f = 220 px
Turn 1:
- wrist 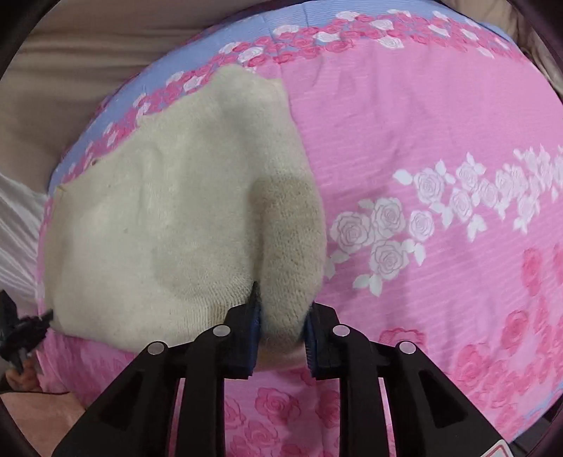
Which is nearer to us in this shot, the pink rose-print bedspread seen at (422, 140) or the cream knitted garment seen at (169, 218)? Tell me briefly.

The pink rose-print bedspread is nearer.

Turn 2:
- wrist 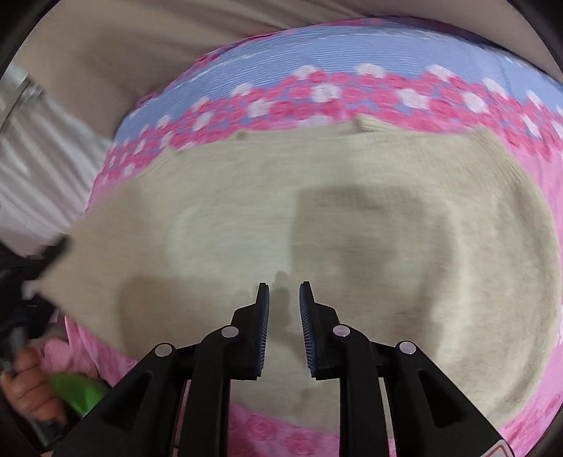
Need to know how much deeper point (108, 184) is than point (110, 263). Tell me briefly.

Roughly 16.5 centimeters farther from the camera.

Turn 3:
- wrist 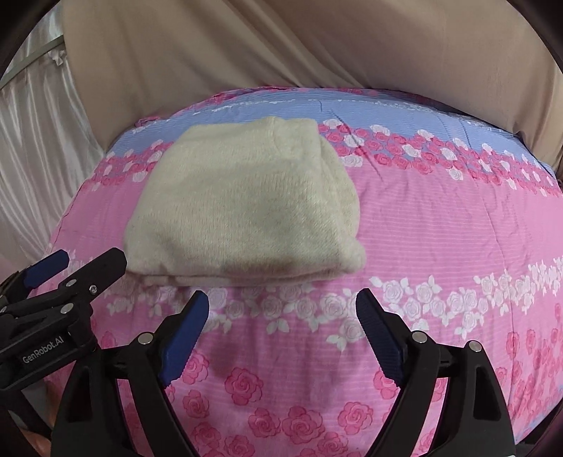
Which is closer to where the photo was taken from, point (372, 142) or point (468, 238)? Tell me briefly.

Point (468, 238).

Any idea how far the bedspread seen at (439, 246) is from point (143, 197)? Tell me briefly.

That's roughly 33.6 centimeters.

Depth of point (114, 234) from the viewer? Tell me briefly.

About 26.5 centimeters.

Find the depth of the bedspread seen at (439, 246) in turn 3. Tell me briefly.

Around 21.1 centimeters.

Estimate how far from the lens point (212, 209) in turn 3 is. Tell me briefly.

16.6 centimeters.

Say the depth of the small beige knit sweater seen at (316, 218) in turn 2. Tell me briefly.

About 15.8 centimeters.

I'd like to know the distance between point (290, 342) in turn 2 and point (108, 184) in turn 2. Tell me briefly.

54.5 centimeters or so.

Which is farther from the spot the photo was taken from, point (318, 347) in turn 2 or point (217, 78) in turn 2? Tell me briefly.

Probably point (217, 78) in turn 2.

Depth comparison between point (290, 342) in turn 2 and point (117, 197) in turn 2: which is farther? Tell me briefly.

Point (117, 197) in turn 2 is the more distant one.

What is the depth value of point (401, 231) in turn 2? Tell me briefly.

13.6 centimeters or so.

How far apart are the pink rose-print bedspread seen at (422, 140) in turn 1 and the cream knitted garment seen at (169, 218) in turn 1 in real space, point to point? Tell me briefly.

About 21.5 centimeters apart.

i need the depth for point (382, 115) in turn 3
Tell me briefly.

Looks like 36.6 centimeters.

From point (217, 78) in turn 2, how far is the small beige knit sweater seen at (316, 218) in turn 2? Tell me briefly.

Looks like 36.3 centimeters.

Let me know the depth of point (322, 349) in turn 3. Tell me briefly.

17.4 centimeters from the camera.

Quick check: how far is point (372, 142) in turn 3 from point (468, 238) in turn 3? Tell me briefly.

approx 21.4 centimeters

